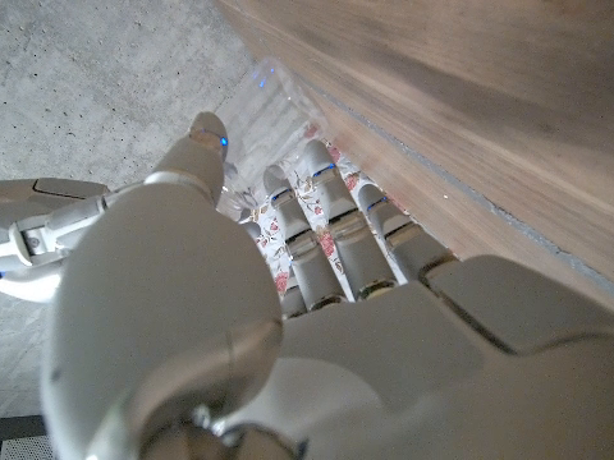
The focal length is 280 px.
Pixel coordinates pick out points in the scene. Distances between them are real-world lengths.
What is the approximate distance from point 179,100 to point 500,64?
0.70 metres

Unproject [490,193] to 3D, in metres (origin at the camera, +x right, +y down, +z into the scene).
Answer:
(0.131, -0.024, 0.226)

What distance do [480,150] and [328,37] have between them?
0.490 ft

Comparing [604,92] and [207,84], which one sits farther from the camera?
[207,84]

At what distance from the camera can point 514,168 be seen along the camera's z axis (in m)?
0.18

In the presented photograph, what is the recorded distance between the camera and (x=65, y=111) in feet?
1.82

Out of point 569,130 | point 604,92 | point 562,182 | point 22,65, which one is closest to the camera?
point 604,92

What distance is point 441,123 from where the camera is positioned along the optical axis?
0.20 m

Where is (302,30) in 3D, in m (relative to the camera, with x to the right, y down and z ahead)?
(-0.006, -0.180, 0.285)

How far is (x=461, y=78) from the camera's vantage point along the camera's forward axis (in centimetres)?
15.6

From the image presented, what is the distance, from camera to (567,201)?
163mm

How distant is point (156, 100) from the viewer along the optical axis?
2.093 ft

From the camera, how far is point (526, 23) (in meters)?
0.11

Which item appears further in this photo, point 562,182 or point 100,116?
point 100,116

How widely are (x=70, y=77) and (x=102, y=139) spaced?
0.13 meters

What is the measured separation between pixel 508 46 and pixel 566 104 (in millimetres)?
29

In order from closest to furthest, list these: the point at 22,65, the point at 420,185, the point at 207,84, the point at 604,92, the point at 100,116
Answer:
the point at 604,92 → the point at 420,185 → the point at 22,65 → the point at 100,116 → the point at 207,84

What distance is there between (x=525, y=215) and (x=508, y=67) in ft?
0.38

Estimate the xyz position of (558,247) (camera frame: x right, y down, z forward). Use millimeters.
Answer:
(161, 11, 207)

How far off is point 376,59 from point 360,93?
0.08 meters

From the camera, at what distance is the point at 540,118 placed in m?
0.14

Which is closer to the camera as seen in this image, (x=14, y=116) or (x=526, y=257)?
(x=526, y=257)

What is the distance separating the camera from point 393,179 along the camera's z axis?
17.58 inches
